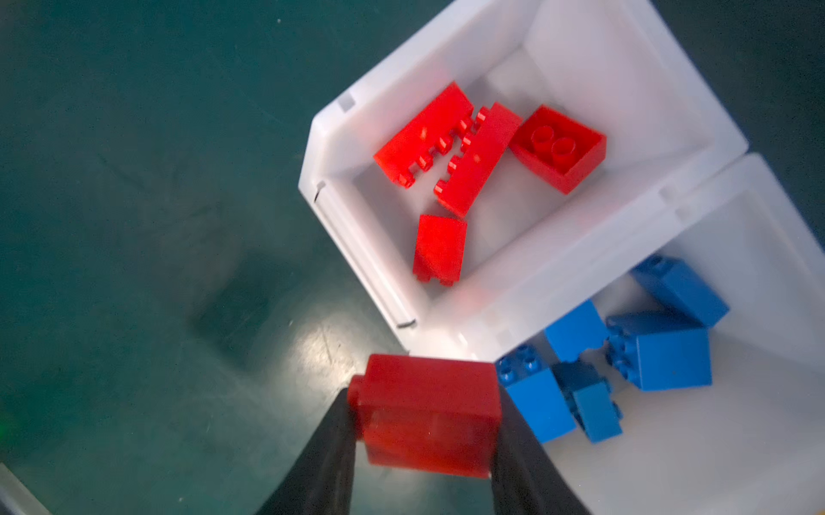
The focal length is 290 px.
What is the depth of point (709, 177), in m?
0.125
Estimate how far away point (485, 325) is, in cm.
13.3
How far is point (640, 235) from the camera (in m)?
0.128
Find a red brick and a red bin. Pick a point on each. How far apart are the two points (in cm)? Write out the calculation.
Red brick: at (429, 396), depth ≈ 7.8 cm
Red bin: at (315, 146), depth ≈ 14.8 cm
Gap across the image ≈ 10.2 cm
Depth gap = 14.8 − 7.8 = 7.0 cm
Straight-line distance = √(gap across the image² + depth gap²) = √(10.2² + 7.0²) = 12.4 cm
